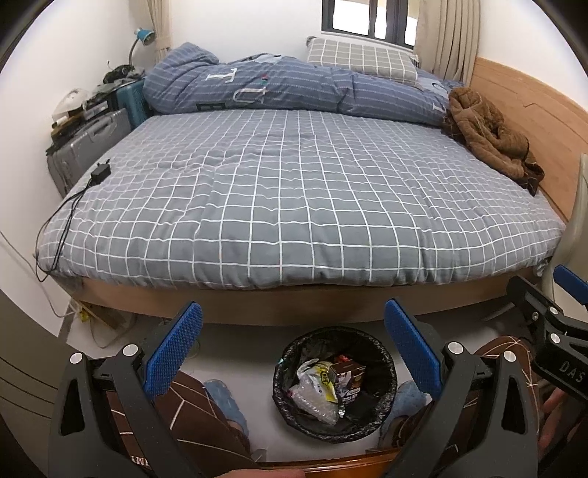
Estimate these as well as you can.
I'd like the distance from the camera to the surface at [195, 198]. I need it in meters. No need to be exact. Answer: ~0.41 m
What's the spatial distance between the bin at [334, 382] and the surface at [260, 132] (meters)? No need to be exact. Answer: ~0.77 m
Identify the one closer to the camera: the surface at [450, 85] or the surface at [169, 311]. Answer: the surface at [169, 311]
Is the bin at [334, 382] more remote from the camera than the surface at [260, 132]? Answer: no
Estimate how far the surface at [450, 85] lies from the surface at [192, 362] in the physical scene. I need it in meters. No need to be exact. Answer: ~2.03 m
The surface at [201, 151] is how far from the camera (meters)? No need to be exact. Answer: ~0.56 m
